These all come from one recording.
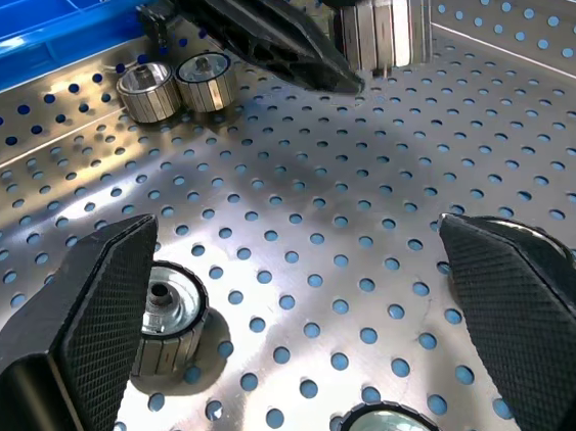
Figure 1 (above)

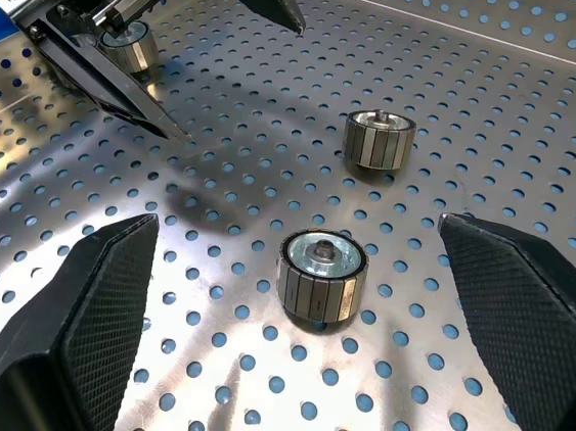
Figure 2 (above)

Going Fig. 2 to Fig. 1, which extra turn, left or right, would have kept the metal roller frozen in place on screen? Left.
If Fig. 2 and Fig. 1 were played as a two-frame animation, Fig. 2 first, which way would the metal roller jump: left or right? Left.
